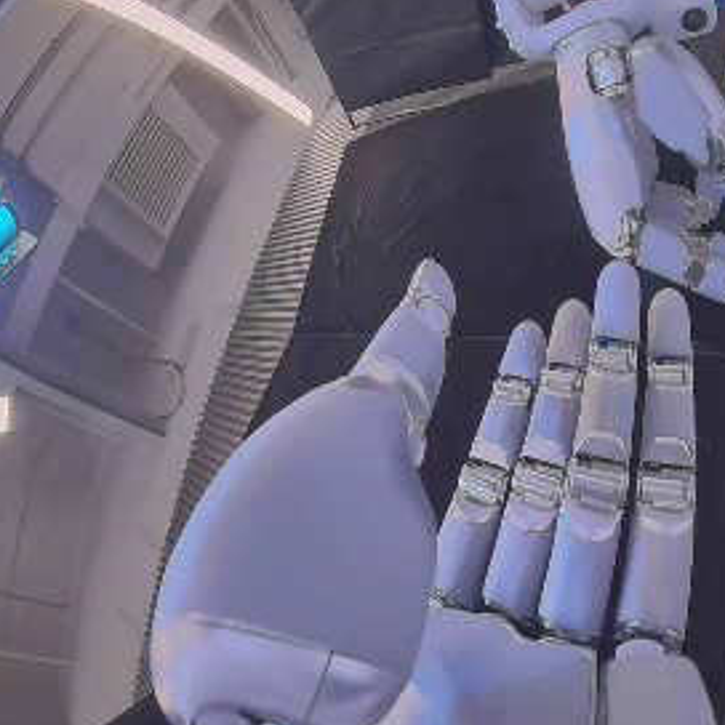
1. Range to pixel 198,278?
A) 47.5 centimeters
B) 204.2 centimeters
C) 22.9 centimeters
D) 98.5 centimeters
B) 204.2 centimeters
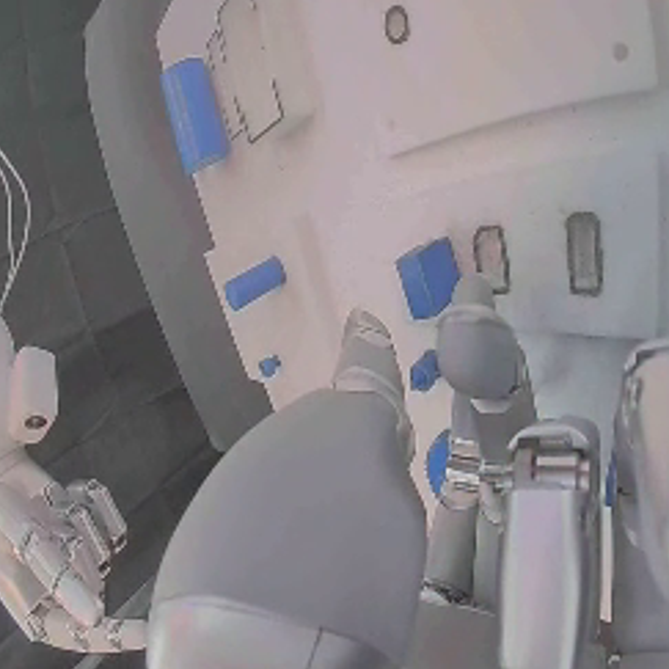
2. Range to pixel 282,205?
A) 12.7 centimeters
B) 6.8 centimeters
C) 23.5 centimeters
C) 23.5 centimeters
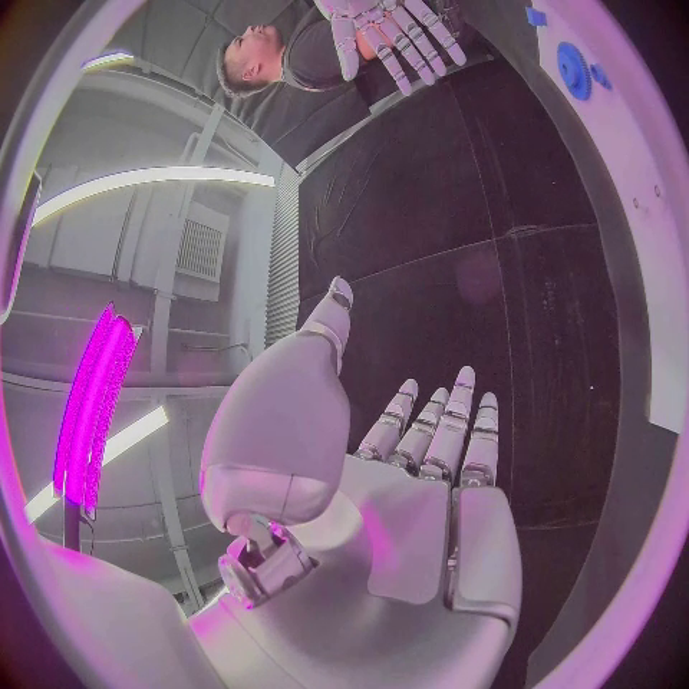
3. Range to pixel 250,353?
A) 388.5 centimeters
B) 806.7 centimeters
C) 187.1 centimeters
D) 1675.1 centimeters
C) 187.1 centimeters
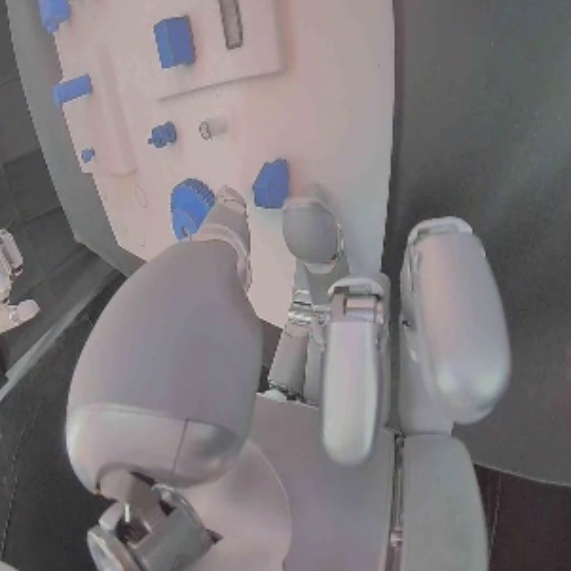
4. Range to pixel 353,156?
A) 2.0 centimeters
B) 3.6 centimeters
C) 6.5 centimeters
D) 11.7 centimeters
D) 11.7 centimeters
